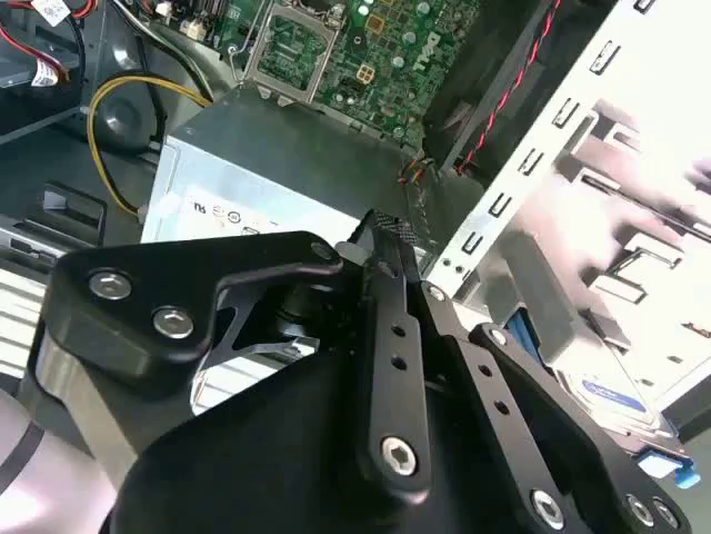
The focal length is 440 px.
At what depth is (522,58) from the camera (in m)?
0.171

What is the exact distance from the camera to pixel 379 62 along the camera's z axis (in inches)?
12.02

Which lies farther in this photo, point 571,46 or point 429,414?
point 571,46

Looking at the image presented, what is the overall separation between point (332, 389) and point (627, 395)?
34.2cm

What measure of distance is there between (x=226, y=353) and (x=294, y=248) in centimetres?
3.1

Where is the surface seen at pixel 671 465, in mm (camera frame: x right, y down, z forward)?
(223, 141, 305)

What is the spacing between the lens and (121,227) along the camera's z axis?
0.896ft

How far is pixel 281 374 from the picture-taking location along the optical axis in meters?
0.083

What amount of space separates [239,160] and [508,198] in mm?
125

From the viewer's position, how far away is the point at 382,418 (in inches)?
2.78

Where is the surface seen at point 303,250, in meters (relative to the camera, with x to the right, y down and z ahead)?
(-0.013, -0.003, 0.114)

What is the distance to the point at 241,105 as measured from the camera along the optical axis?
269 millimetres

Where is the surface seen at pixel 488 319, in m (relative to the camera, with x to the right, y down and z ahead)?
(0.136, 0.057, 0.445)

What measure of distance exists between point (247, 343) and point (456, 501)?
0.057m

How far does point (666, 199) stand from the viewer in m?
0.362

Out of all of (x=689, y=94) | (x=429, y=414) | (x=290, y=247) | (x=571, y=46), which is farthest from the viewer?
(x=689, y=94)

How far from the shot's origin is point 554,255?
1.295 feet

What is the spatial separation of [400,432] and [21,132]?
0.325m

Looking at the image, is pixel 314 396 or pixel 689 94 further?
pixel 689 94

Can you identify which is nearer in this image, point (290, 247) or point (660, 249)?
point (290, 247)

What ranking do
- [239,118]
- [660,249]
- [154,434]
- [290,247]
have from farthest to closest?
1. [660,249]
2. [239,118]
3. [290,247]
4. [154,434]

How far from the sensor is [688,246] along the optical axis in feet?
1.264

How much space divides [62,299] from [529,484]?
80mm
